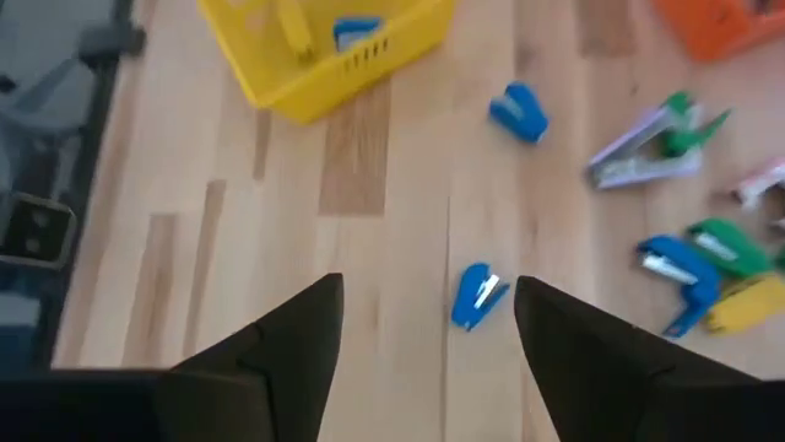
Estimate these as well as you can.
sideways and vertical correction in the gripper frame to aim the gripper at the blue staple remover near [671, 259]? To line the gripper up with the blue staple remover near [671, 259] in its own frame, it should move 5.7 inches right and 1.6 inches down.
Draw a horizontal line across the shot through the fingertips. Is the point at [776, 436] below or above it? The point at [776, 436] appears below the fingertips in the shot.
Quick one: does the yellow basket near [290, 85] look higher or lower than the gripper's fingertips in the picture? In the picture, the yellow basket near [290, 85] appears higher than the gripper's fingertips.
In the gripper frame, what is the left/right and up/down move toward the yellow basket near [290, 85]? The alignment correction needed for the yellow basket near [290, 85] in the tool frame is 2.8 inches left and 1.9 inches up.
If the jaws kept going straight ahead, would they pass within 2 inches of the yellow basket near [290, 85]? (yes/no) No.
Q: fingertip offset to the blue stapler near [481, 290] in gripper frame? The blue stapler near [481, 290] is 1.6 inches right, 2.5 inches down and 4.3 inches forward.
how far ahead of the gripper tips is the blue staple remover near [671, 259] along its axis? It's 4.1 inches.
